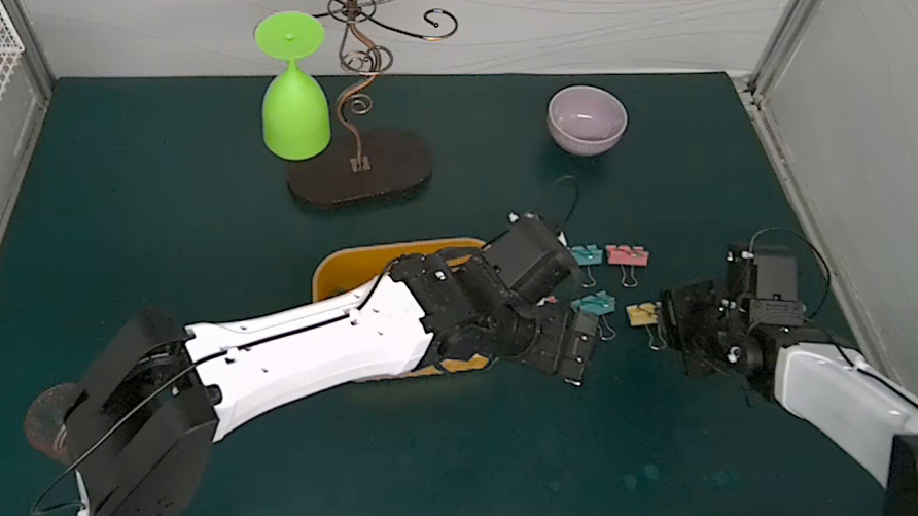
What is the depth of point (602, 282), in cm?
100.5
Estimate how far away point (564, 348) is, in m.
0.707
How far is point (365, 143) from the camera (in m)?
1.077
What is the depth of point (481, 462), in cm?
85.1
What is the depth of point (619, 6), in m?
1.197
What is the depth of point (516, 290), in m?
0.625
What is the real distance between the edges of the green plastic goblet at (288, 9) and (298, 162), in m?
0.192
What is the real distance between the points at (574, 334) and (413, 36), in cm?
35.6
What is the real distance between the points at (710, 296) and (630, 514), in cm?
25.4
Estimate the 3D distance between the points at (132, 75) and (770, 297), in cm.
94.8
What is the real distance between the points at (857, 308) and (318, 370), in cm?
88.7
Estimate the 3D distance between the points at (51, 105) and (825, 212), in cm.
121.9
